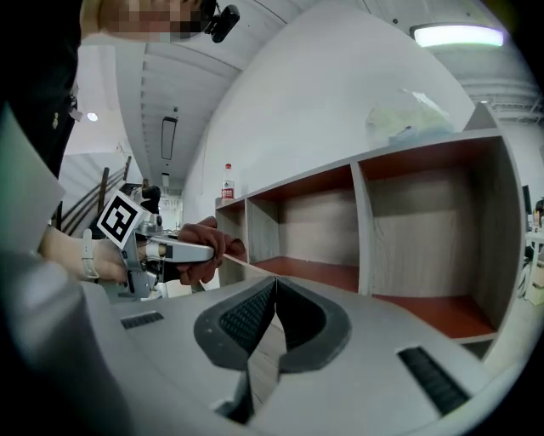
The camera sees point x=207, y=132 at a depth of 144.8 centimeters.
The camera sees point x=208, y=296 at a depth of 6.9 centimeters.
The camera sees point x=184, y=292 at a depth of 119.4 centimeters.
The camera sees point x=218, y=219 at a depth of 62.5 centimeters.
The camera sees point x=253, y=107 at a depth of 63.1 centimeters.
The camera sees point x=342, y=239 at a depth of 30.4 centimeters.
